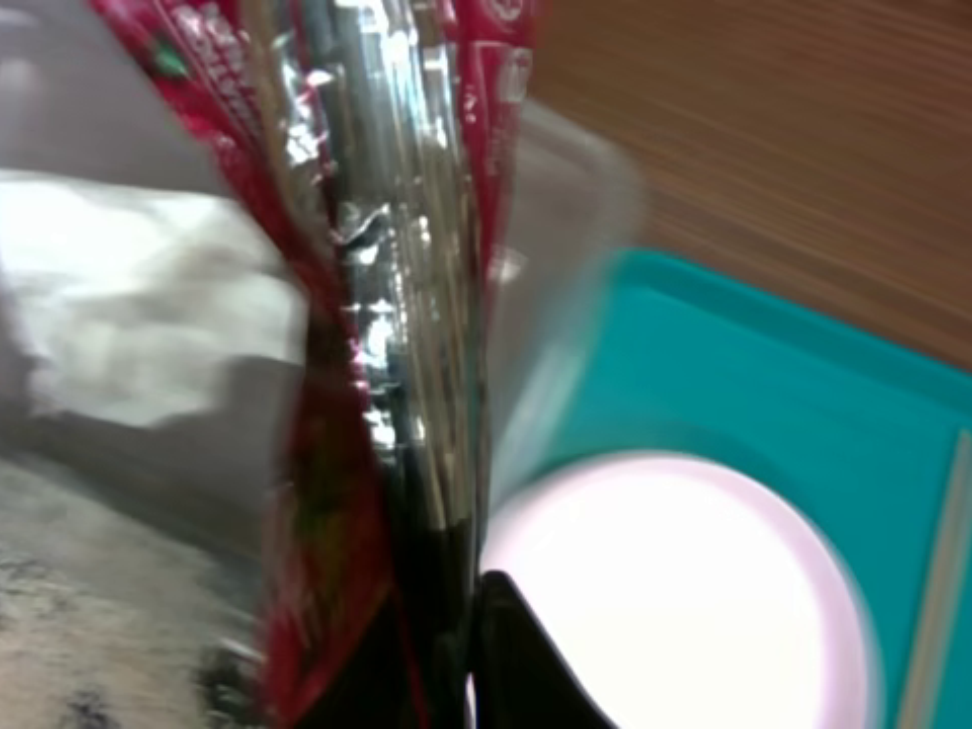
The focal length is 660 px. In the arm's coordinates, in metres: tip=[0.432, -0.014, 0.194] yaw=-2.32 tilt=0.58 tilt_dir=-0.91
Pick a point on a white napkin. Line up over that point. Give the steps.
White napkin: pixel (134, 272)
Going straight down, the gripper lands at: (407, 496)
Gap right in the image: about -0.106 m
Gap up in the image: about 0.086 m
Image right, in the arm's axes = (cos(yaw), sin(yaw)) = (cos(-2.32), sin(-2.32)) = (-0.681, -0.732)
Image up, in the arm's axes = (-sin(yaw), cos(yaw)) = (0.732, -0.681)
Move = gap right * image right + gap up * image up = -0.106 * (-0.681, -0.732) + 0.086 * (0.732, -0.681) = (0.135, 0.019) m
Goal = tip + move = (0.432, -0.014) + (0.135, 0.019) = (0.567, 0.005) m
Distance to move = sqrt(0.135^2 + 0.019^2) = 0.136 m
Lined up before the move (within 0.02 m)? 0.136 >= 0.02, so no
